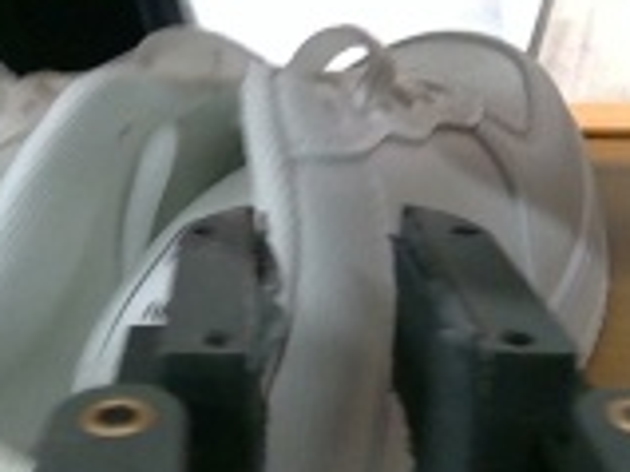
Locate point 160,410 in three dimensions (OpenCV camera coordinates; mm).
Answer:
(-13, 15, 72)

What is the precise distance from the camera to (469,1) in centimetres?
175.7

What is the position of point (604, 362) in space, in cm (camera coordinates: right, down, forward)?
(7.5, 3.3, 23.1)

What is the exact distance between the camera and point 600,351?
0.235 meters

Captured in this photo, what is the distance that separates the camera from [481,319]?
0.083 m

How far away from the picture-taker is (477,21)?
70.13 inches

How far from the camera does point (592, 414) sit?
73 mm

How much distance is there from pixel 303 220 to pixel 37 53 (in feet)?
5.323

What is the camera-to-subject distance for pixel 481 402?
3.08 inches

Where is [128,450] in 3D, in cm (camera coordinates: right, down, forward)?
(-1.5, 1.7, 6.7)

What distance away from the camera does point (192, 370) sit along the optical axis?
7.5 cm

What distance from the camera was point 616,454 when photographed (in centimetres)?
6.7

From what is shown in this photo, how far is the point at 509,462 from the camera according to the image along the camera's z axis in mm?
79
